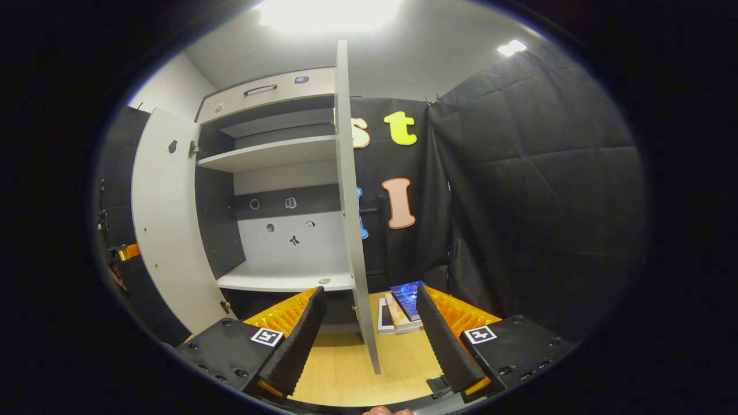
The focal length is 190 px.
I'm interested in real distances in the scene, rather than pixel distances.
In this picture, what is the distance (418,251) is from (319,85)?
3.468 ft

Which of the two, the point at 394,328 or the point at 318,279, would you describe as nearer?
the point at 318,279

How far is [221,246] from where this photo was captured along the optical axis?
19.64 inches

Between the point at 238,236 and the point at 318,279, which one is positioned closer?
the point at 318,279

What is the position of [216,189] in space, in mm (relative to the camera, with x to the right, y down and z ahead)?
(-568, -92, 500)

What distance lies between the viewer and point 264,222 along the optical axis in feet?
2.231

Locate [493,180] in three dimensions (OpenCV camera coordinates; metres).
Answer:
(0.538, -0.152, 0.669)

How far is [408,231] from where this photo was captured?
104.8cm

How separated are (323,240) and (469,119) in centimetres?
95.3

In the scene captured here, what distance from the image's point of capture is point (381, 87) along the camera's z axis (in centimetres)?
101.4

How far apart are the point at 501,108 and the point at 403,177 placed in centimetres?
69.0

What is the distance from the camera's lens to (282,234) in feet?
2.302

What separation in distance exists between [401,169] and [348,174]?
0.880m

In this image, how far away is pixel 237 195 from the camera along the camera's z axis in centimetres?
63.7

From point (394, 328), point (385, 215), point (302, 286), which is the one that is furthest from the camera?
point (385, 215)

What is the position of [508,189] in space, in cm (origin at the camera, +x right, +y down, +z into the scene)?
(56.6, -10.3, 60.2)

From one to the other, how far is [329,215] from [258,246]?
353 millimetres

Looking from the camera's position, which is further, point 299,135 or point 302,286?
point 299,135

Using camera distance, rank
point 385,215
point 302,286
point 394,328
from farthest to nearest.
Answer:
1. point 385,215
2. point 394,328
3. point 302,286

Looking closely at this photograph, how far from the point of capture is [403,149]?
1.027 m

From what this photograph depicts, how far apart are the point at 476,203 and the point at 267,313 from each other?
941 mm

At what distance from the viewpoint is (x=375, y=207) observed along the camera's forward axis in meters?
0.992

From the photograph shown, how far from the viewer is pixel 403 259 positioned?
105.2 cm
